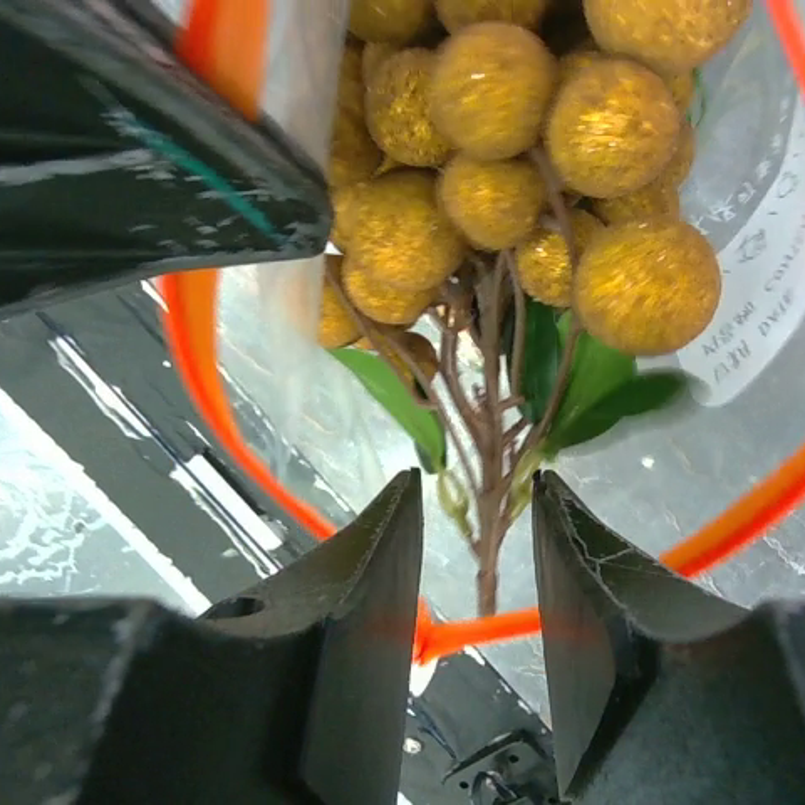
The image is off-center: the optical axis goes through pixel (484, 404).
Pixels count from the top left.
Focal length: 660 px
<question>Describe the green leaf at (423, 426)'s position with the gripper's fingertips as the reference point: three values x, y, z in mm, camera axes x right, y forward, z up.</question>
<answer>(-15, 29, 11)</answer>
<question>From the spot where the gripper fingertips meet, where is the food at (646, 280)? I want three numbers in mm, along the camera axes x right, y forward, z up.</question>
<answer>(30, -34, 39)</answer>
